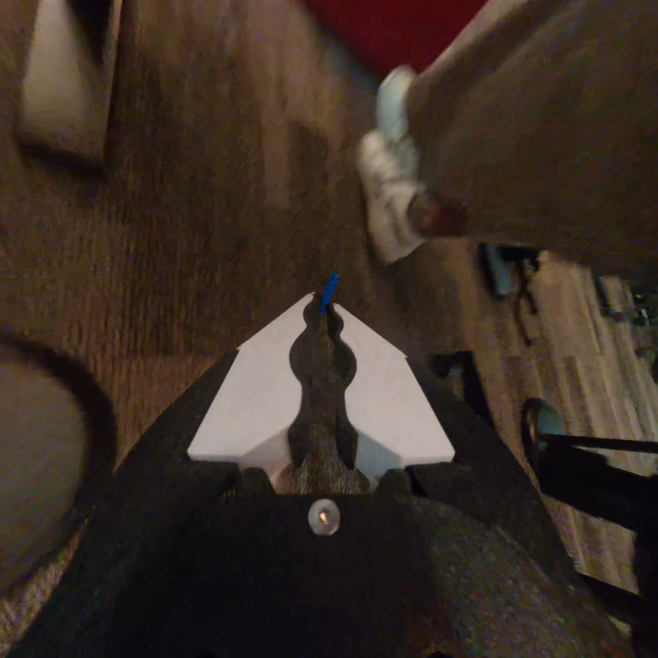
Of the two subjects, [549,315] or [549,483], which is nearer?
[549,483]

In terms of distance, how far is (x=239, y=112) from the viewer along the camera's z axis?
498mm

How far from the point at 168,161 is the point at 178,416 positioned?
476 mm

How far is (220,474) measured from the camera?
61 millimetres

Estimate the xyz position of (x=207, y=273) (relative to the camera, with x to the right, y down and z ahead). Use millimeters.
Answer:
(-181, -82, 411)

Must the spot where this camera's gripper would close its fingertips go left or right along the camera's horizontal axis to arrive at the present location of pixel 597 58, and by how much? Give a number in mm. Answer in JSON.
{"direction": "right", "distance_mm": 235}

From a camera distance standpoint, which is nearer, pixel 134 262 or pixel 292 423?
pixel 292 423

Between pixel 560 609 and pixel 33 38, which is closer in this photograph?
pixel 560 609

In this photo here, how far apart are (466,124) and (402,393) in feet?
1.436

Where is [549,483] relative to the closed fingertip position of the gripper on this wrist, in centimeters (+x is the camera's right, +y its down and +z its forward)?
(29.8, 22.4, 22.1)

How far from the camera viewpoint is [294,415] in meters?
0.074

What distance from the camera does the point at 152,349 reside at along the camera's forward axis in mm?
354

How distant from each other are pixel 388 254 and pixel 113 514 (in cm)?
58.9

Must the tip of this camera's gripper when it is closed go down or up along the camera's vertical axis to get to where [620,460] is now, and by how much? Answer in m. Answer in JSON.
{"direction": "down", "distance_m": 0.522}

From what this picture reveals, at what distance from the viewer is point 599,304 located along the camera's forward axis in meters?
1.624

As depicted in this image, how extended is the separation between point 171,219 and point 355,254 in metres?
0.345

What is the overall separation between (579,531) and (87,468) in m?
1.350

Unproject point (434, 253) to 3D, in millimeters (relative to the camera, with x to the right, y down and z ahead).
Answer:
(294, -210, 769)

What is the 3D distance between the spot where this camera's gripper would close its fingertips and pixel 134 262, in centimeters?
33.7

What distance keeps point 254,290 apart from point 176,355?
151 mm

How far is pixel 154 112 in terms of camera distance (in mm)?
413

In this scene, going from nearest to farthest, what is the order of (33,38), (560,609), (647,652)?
(560,609) → (647,652) → (33,38)

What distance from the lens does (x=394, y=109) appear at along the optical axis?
543 millimetres

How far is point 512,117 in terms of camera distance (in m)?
0.314

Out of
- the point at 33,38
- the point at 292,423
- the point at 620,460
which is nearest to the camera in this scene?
the point at 292,423

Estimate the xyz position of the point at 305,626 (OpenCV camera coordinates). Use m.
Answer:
(-0.003, 0.042, 0.039)

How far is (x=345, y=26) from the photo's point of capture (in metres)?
0.675
